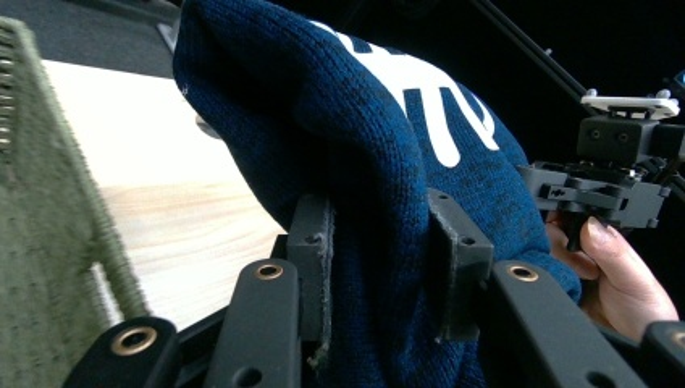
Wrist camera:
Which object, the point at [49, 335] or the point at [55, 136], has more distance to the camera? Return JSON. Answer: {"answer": "point at [49, 335]"}
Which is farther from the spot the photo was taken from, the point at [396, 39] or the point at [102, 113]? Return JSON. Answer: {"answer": "point at [396, 39]"}
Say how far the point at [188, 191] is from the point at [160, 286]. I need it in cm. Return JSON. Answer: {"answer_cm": 11.2}
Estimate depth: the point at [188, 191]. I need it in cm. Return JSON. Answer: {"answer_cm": 36.2}
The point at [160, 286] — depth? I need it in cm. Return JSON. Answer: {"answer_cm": 28.2}
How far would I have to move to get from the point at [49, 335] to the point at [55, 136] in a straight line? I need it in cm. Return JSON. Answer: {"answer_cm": 12.6}
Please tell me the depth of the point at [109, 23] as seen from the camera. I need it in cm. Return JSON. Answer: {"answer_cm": 161.9}
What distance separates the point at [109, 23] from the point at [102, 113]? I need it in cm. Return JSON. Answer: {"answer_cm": 167.7}
